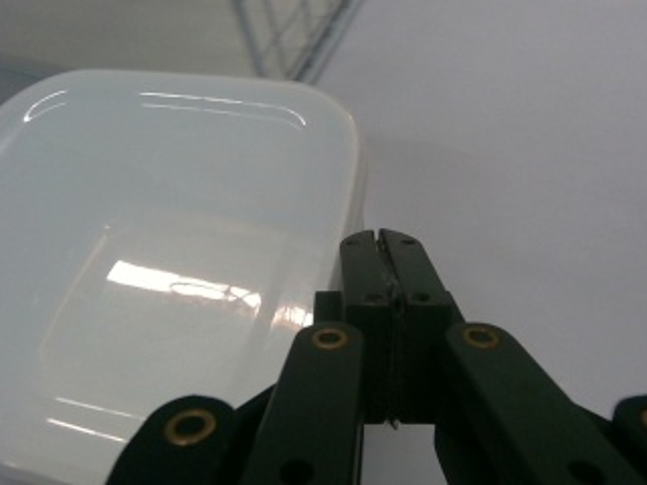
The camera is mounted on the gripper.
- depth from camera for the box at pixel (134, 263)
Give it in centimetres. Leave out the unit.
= 18.4
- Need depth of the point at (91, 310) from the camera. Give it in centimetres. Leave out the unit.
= 17.8
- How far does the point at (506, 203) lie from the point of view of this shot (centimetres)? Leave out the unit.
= 17.6
